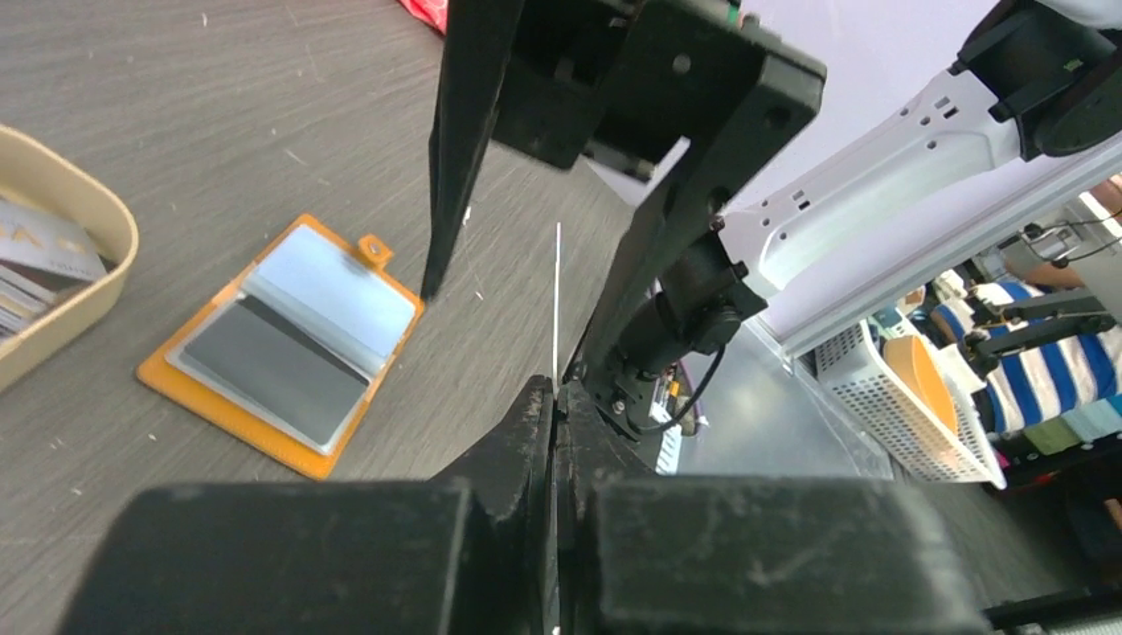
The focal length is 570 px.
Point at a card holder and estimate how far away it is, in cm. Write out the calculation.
Position in the image: (266, 369)
Edges: (222, 289), (381, 381)
Size in the image = √((381 − 222)² + (381 − 289)²) = 184 px
Real size ≈ 10.3 cm
Distance from the camera = focal length × real size / size in the image = 570 × 10.3 / 184 = 31.9 cm
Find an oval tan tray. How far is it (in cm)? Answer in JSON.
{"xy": [44, 184], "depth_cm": 26.6}
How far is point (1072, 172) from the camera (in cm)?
60.1
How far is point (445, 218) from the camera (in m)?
0.196
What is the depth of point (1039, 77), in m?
0.344
